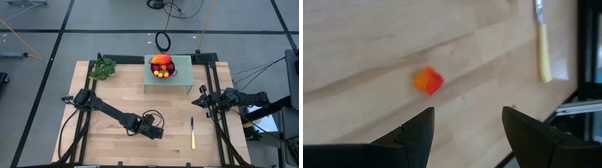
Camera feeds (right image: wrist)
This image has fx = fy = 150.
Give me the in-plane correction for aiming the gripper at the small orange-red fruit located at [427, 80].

The in-plane displacement between the gripper axis and the small orange-red fruit located at [427, 80] amounts to 4 cm to the left and 1 cm up.

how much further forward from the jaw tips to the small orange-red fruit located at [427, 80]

The gripper's remaining advance to be level with the small orange-red fruit located at [427, 80] is 5 cm.

